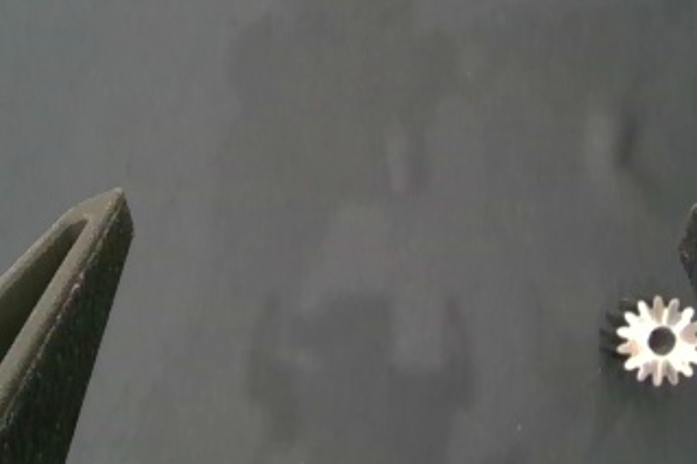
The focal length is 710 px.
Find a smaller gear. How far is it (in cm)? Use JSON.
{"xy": [661, 338], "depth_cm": 41.9}
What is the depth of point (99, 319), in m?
0.113
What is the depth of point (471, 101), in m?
0.438
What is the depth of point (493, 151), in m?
0.436
